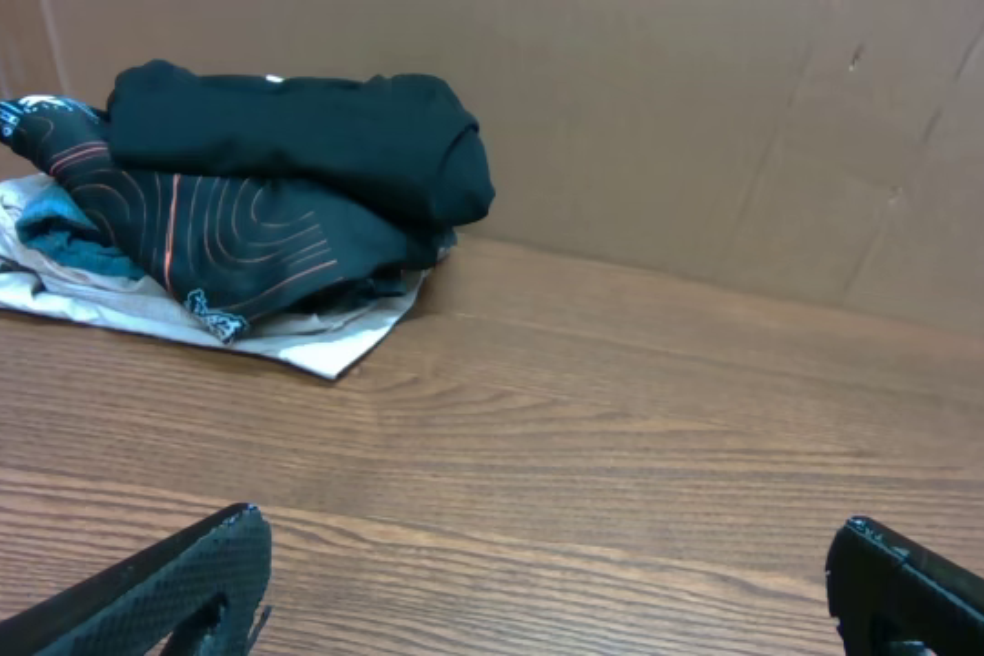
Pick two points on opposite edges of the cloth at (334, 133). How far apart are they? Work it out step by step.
Actual size ≈ 23.7 cm
Endpoints: (114, 89), (486, 164)
Size in the image = √((486 - 114)² + (164 - 89)²) = 379 px
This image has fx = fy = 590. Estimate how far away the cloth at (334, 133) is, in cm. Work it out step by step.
Distance from the camera = focal length · actual size / size in the image = 590 · 23.7 / 379 = 36.9 cm
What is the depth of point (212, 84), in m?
0.405
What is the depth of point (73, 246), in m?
0.350
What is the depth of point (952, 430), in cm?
48.1
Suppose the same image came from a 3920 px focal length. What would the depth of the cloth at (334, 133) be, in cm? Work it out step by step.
Distance from the camera = focal length · actual size / size in the image = 3920 · 23.7 / 379 = 245.1 cm
